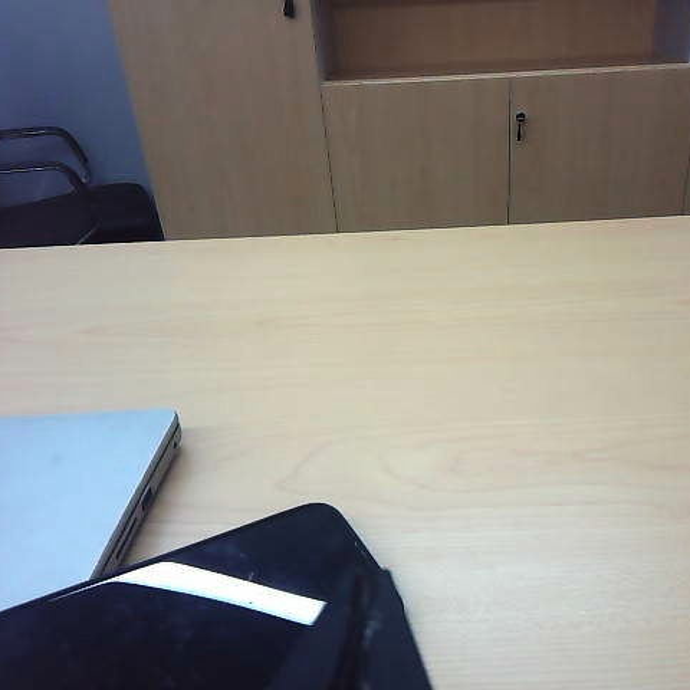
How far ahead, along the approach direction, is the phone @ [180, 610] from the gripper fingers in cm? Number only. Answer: 9.9
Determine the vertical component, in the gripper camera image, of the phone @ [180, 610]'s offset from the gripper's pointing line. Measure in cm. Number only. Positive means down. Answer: 13.9
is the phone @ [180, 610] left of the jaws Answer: Yes
